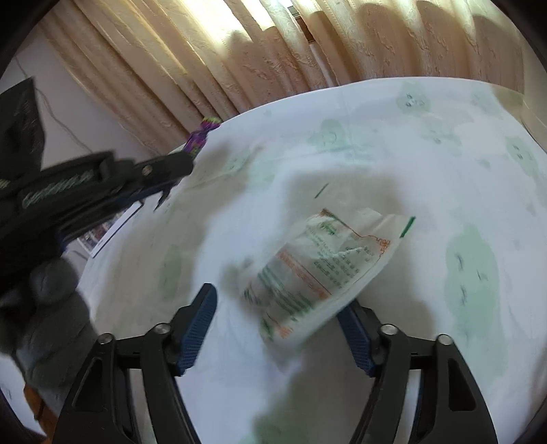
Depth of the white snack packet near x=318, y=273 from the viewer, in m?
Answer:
Around 0.103 m.
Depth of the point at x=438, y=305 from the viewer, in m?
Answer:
Around 0.086 m.
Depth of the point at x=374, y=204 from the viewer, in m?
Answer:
Around 0.141 m.
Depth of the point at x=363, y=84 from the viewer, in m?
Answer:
Around 0.195 m.
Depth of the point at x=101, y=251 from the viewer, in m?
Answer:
Around 0.420 m.
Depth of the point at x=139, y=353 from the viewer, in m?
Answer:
Around 0.061 m.
